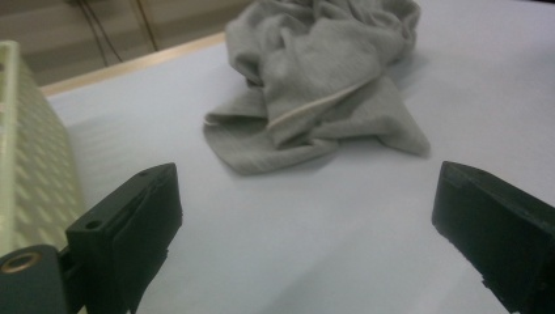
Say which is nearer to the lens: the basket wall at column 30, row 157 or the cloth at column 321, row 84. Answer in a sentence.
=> Weighing the basket wall at column 30, row 157 against the cloth at column 321, row 84 for camera distance, the nearer is the basket wall.
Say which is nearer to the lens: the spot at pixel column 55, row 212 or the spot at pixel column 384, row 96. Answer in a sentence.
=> Weighing the spot at pixel column 55, row 212 against the spot at pixel column 384, row 96 for camera distance, the nearer is the spot at pixel column 55, row 212.
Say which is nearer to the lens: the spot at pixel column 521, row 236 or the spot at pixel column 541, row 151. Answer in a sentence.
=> Weighing the spot at pixel column 521, row 236 against the spot at pixel column 541, row 151 for camera distance, the nearer is the spot at pixel column 521, row 236.
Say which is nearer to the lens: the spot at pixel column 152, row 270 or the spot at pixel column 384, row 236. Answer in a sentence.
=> Weighing the spot at pixel column 152, row 270 against the spot at pixel column 384, row 236 for camera distance, the nearer is the spot at pixel column 152, row 270.
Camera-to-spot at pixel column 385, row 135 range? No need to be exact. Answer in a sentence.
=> The spot at pixel column 385, row 135 is at a depth of 8 inches.
